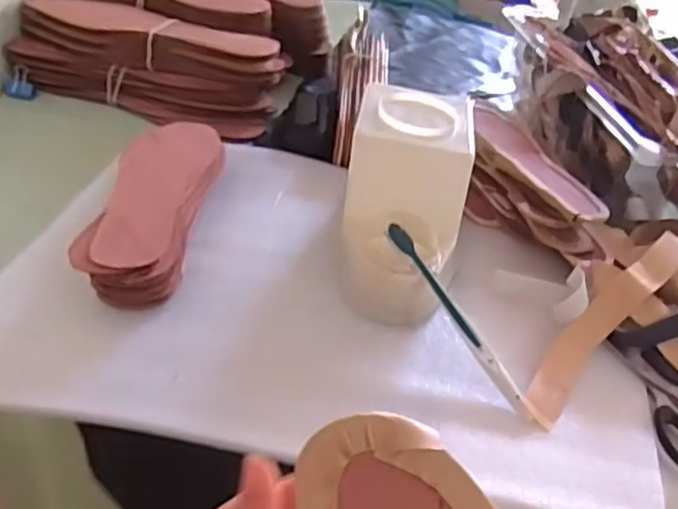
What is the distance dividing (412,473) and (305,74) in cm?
71.4

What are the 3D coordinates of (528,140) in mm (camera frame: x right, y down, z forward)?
(198, -115, 687)

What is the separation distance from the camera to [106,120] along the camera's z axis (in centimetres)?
78.7

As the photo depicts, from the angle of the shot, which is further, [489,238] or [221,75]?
[221,75]

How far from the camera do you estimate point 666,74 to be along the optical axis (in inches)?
28.77

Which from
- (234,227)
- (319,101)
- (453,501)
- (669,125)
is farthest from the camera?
(319,101)

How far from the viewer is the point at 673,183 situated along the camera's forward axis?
64.3 centimetres

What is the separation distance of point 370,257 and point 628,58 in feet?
1.385

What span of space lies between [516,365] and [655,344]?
134mm

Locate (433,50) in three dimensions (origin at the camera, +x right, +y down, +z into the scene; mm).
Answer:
(151, -301, 1053)

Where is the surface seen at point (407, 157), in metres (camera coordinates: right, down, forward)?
(0.058, -0.075, 0.547)

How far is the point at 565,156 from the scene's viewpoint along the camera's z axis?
76.8cm

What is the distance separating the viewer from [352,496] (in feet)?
0.844

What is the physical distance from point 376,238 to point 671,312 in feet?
0.832

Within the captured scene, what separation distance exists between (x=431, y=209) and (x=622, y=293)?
16.9cm

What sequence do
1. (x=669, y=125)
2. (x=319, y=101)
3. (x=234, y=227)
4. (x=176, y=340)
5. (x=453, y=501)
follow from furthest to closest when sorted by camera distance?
(x=319, y=101) > (x=669, y=125) > (x=234, y=227) > (x=176, y=340) > (x=453, y=501)

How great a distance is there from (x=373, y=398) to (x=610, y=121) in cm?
39.1

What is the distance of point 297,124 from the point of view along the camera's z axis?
0.751m

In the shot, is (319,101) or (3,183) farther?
(319,101)

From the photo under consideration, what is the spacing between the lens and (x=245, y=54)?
76.9 centimetres

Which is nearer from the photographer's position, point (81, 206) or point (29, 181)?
point (81, 206)

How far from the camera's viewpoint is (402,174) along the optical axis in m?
0.548

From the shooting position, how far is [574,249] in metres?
0.590
